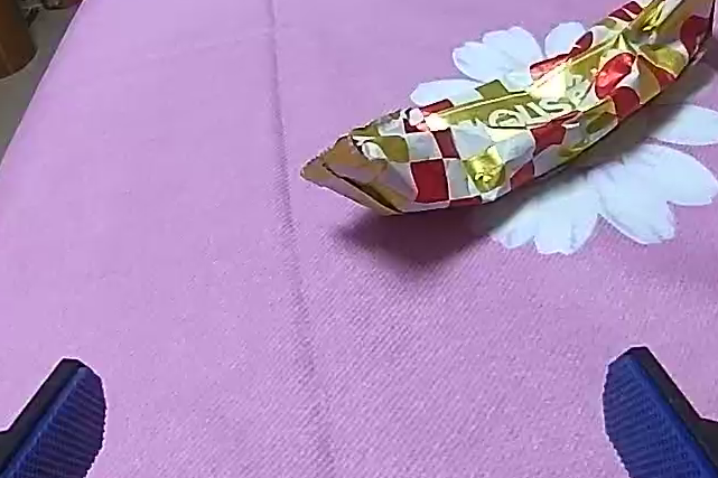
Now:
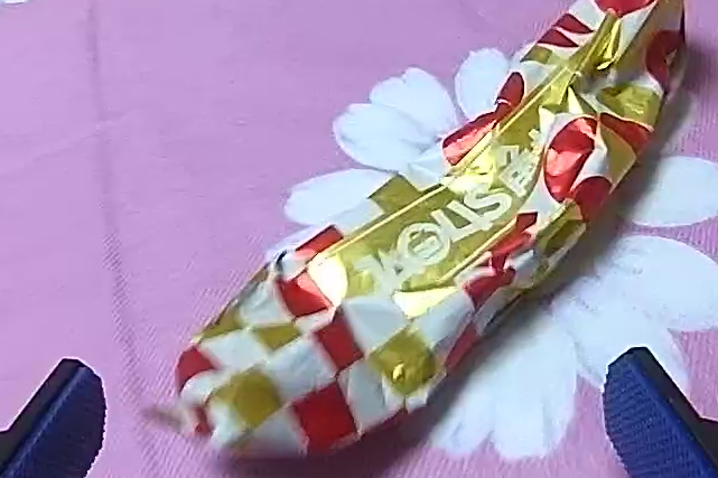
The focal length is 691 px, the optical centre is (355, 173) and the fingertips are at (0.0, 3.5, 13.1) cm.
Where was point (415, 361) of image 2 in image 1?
[491, 170]
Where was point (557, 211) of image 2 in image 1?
[599, 102]
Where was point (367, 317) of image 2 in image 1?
[465, 138]
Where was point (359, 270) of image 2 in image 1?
[461, 124]
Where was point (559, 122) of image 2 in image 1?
[611, 56]
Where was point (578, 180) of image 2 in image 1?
[616, 87]
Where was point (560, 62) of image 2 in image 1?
[621, 29]
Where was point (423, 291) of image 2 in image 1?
[505, 130]
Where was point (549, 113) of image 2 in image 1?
[606, 50]
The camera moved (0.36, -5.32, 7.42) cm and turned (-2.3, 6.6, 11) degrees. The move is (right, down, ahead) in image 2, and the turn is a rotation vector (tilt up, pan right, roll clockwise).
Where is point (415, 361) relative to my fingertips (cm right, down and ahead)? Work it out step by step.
Same point in image 1: (491, 170)
Lens distortion: small
Corrected for the turn = (491, 170) rotated by (2.3, -6.6, -11) degrees = (405, 125)
Shift in y = 125 - 361 = -236 px
Pixels from centre = 125 - 173 = -48 px
Depth = (focal length * move down - pixels from centre * move ahead) / shift = (691 * (-5.32) - (-48) * 7.42) / (-236) = (-3676.12 - (-356.16)) / (-236) = -3319.96 / (-236) = 14.1 cm
Right of the camera ~ 1.3 cm
Down from the camera ~ 4.0 cm
From the fingertips = (right, down, depth) - fingertips = (1.3, 4.0, 14.1) - (0.0, 3.5, 13.1) = (1.3, 0.5, 1.0) cm
Between the fingers? maybe
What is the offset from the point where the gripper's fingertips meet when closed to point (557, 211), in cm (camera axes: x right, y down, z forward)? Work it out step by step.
Same point in image 1: (599, 102)
Lens distortion: small
Corrected for the turn = (599, 102) rotated by (2.3, -6.6, -11) degrees = (494, 40)
Shift in y = 40 - 211 = -171 px
Pixels from centre = 40 - 173 = -133 px
Depth = (focal length * move down - pixels from centre * move ahead) / shift = (691 * (-5.32) - (-133) * 7.42) / (-171) = (-3676.12 - (-986.86)) / (-171) = -2689.26 / (-171) = 15.7 cm
Right of the camera = (x - centre x) * depth / focal length = (557 - 355) * 15.7 / 691 = 4.6 cm
Down from the camera = (y - centre y) * depth / focal length = (211 - 173) * 15.7 / 691 = 0.9 cm
From the fingertips = (right, down, depth) - fingertips = (4.6, 0.9, 15.7) - (0.0, 3.5, 13.1) = (4.6, -2.6, 2.6) cm
Between the fingers? no
